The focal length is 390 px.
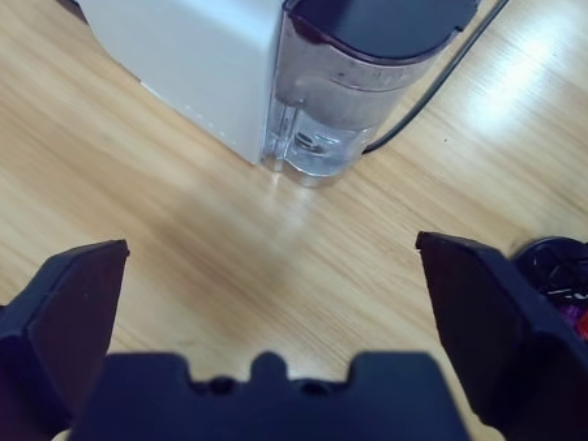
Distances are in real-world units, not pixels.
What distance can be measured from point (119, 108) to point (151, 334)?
7.71 inches

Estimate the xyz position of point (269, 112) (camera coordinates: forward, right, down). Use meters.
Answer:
(0.265, -0.017, -0.071)

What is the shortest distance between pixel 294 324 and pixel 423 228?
141mm

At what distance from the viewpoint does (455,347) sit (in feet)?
0.344

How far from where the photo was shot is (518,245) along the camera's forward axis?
0.355 meters

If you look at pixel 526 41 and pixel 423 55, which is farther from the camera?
pixel 526 41

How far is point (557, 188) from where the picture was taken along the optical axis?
37.6cm

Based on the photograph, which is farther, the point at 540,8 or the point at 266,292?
the point at 540,8

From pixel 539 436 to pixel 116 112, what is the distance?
0.357 m

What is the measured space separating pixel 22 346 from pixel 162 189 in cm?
26.4

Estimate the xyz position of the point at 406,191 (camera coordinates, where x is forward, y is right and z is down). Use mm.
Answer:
(354, 99, -25)

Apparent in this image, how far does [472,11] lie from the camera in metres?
0.196

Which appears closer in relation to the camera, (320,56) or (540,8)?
(320,56)

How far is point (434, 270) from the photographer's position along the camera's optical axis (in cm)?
12.0

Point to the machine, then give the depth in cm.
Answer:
(177,8), 22.3 cm

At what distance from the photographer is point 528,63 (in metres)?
0.409

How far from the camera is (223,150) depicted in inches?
13.42

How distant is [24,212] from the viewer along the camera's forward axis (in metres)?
0.302
